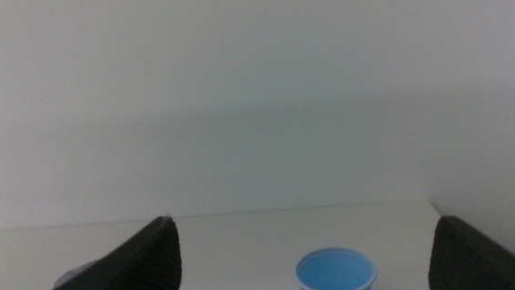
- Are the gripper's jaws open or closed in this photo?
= The gripper's jaws are open.
- Which side of the fingers is the spot at pixel (337, 275) on, and how far over, in mm? Number only. Positive means right.
= 44
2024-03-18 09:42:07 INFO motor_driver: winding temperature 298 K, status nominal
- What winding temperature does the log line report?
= The log line reports a winding temperature of 298 K.
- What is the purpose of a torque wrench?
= A torque wrench is used to tighten a fastener to a specified torque.
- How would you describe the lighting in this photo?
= Rather dim and muted.
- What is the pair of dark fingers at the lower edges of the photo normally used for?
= They are normally used for gripping and holding objects.
